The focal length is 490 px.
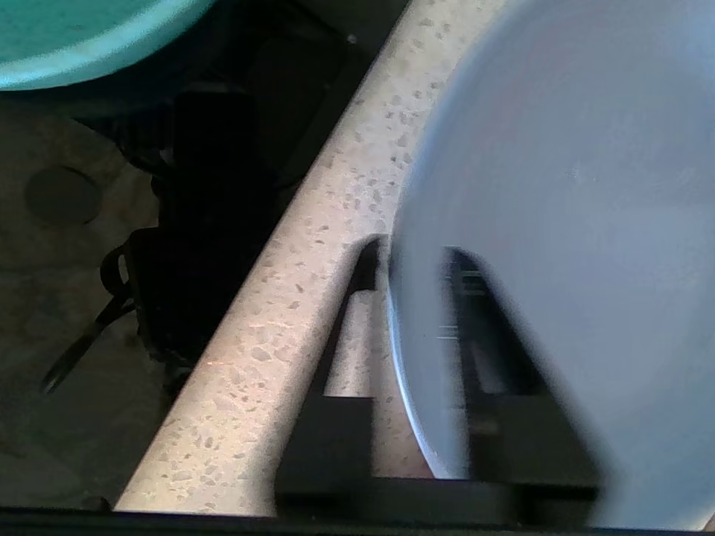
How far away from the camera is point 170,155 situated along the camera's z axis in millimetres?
130

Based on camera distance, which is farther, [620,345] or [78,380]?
[620,345]

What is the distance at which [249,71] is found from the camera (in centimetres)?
13.0

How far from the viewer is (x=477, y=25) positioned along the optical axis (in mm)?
153

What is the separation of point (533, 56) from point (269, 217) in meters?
0.091

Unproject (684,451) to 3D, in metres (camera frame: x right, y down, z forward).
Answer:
(0.126, 0.071, 0.182)

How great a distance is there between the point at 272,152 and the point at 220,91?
0.020 m

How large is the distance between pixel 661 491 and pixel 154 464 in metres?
0.178

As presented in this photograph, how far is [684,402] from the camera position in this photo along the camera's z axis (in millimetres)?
189

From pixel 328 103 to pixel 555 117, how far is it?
0.072 metres

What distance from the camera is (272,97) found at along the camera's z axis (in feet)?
0.440

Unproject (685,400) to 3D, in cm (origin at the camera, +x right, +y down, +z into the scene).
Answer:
(13.1, 5.3, 18.9)

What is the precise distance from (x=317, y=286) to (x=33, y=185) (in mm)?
83

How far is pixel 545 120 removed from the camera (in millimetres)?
151

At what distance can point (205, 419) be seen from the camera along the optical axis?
0.150 metres

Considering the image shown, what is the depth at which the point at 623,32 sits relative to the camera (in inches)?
5.88

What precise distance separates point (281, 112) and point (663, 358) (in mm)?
174

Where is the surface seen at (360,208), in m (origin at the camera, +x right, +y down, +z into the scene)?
(0.001, -0.018, 0.147)

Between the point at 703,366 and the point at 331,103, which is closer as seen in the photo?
the point at 331,103

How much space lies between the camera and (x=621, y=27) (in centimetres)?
14.8
